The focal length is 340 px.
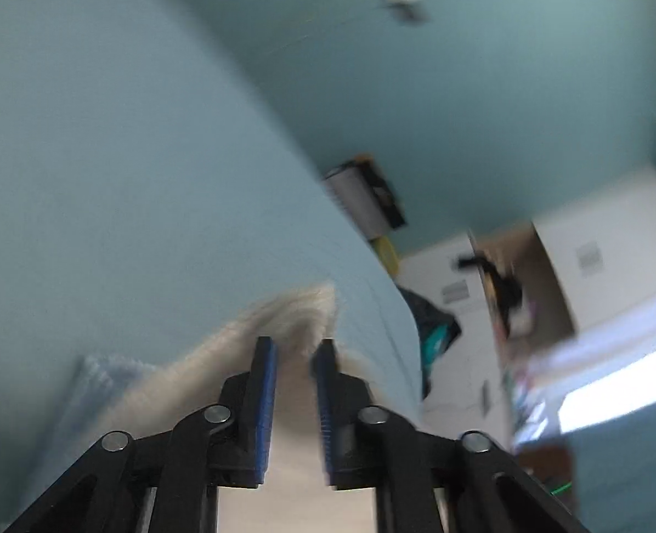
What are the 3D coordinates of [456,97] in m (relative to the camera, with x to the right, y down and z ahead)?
(0.625, -0.786, 1.380)

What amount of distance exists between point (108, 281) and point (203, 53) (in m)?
0.482

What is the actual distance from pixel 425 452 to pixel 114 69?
0.495 metres

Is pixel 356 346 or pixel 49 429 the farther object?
pixel 356 346

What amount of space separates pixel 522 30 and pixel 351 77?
87.7cm

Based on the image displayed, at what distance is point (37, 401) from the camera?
0.173 metres

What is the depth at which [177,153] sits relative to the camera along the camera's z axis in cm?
39.8

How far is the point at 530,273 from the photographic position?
6.255 feet

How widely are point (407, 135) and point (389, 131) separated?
0.307 ft

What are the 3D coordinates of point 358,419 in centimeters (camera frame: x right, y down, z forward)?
(0.8, 3.6, 7.4)

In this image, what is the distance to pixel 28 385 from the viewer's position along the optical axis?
0.171 metres

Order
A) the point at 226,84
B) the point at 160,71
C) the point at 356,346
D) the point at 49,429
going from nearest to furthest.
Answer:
1. the point at 49,429
2. the point at 160,71
3. the point at 226,84
4. the point at 356,346

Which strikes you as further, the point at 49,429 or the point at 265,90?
the point at 265,90

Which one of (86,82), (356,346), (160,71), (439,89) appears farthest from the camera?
(439,89)

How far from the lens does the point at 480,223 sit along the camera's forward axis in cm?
191.0

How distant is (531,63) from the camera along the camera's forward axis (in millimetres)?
1186

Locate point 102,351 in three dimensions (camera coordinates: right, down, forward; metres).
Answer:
(-0.194, 0.076, 0.241)

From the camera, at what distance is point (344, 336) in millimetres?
637

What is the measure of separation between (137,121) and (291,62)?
1208 millimetres

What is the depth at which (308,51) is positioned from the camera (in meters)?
1.271

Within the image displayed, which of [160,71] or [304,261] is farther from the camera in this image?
[304,261]

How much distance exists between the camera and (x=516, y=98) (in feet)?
4.374

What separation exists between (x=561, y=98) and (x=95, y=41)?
1.899m
